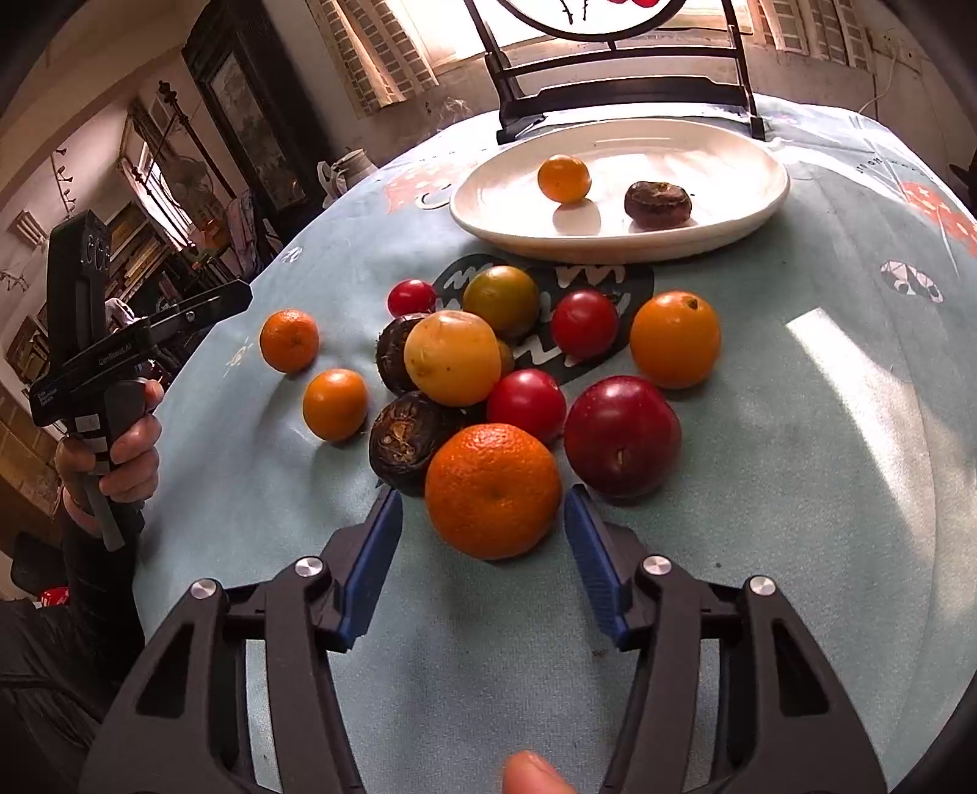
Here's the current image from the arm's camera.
If a laser pointer's dot moved from the dark brown fruit @ <656, 205> to the dark wrinkled passion fruit @ <391, 340> on a screen displaying this picture, would it travel right or left?
left
To set a block down between the dark wrinkled passion fruit @ <391, 340> and the dark brown fruit @ <656, 205> in the image, which side of the dark wrinkled passion fruit @ <391, 340> should it go on, right or left?
right
If the dark brown fruit @ <656, 205> and the small orange fruit @ <493, 489> swapped places, would the dark brown fruit @ <656, 205> look bigger to the camera afterward?
yes
Suppose a radar at the camera lens pinged once. Would the echo off the dark brown fruit @ <656, 205> arrive before the echo off the small orange fruit @ <493, 489>?
no
